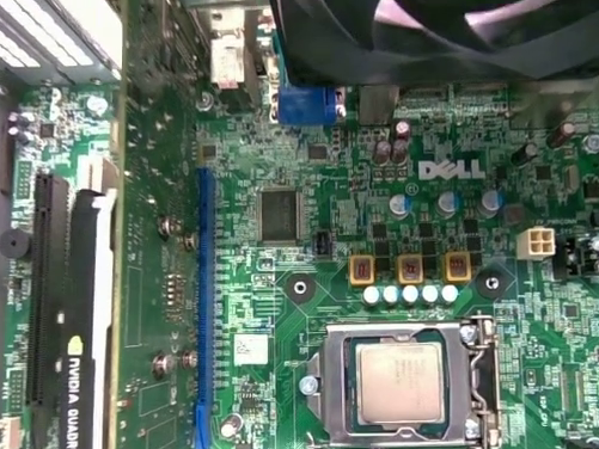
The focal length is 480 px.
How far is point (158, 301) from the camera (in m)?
0.14
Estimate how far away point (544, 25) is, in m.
0.13
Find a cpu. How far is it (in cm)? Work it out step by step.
Location: (398, 382)
Edge pixels: (357, 384), (443, 381)
Span in the image = √((443 - 357)² + (384 - 381)²) = 86 px
True span ≈ 3.2 cm
Distance = focal length × true span / span in the image = 480 × 3.2 / 86 = 17.9 cm
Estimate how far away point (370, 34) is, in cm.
12.8
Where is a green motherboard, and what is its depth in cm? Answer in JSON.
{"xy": [512, 205], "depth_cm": 18.3}
